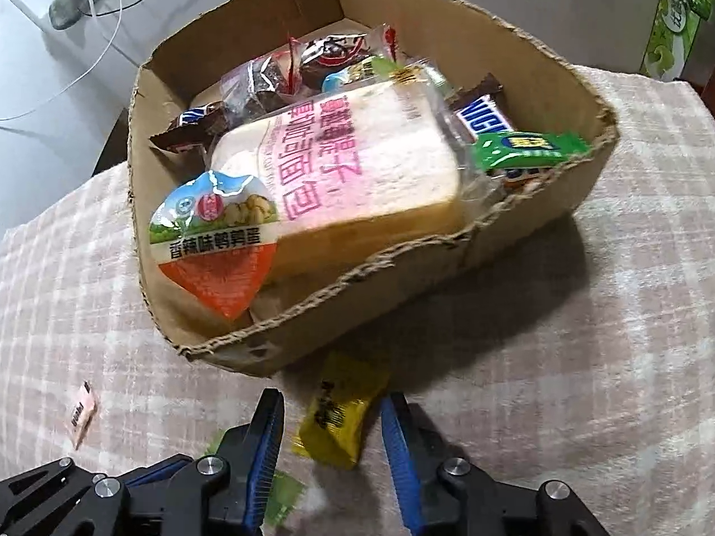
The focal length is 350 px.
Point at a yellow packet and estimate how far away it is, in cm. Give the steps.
Position in the image: (339, 413)
Opposite edges: (320, 463), (362, 360)
Span in the image = √((362 − 320)² + (463 − 360)²) = 111 px
Physical span ≈ 4.5 cm
Distance from the camera = focal length × physical span ÷ span in the image = 350 × 4.5 ÷ 111 = 14.2 cm
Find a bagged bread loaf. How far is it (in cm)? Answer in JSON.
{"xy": [356, 183], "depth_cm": 10.7}
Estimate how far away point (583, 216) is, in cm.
12.5
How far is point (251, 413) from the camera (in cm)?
14.8
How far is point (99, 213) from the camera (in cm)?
23.4
